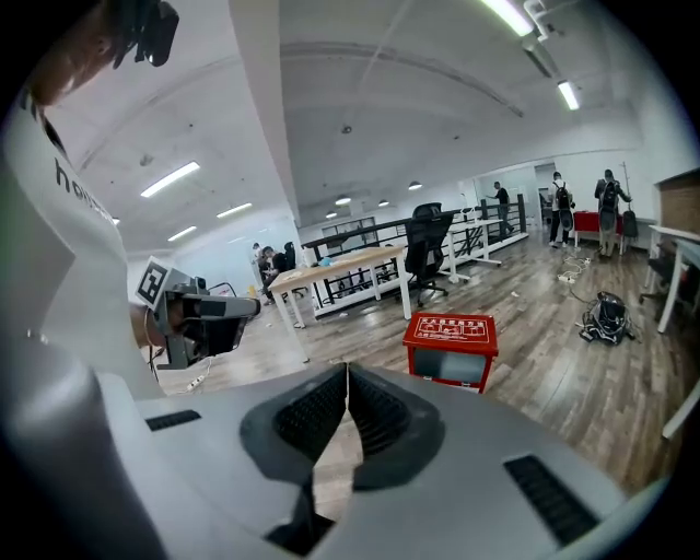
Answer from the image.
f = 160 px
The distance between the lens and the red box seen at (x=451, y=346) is 0.5 m.
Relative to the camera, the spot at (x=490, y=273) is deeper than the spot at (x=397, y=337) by 0.6 m.
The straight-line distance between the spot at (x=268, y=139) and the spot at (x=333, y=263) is 1.4 m.
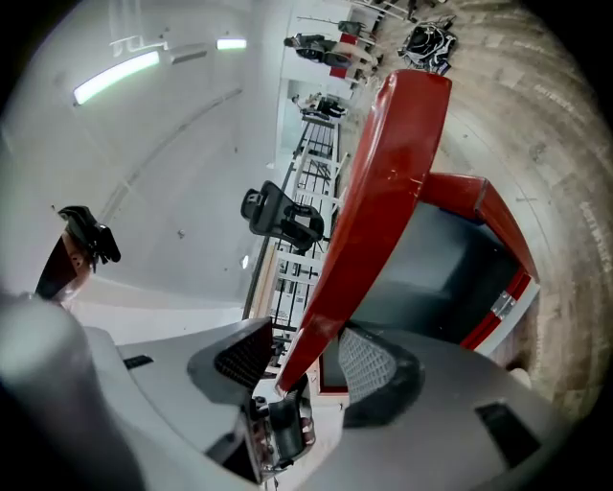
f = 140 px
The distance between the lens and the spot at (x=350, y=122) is 2.5 m.
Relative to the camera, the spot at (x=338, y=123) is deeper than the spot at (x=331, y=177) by 1.1 m.
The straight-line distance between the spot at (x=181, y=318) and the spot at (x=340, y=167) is 6.0 m.
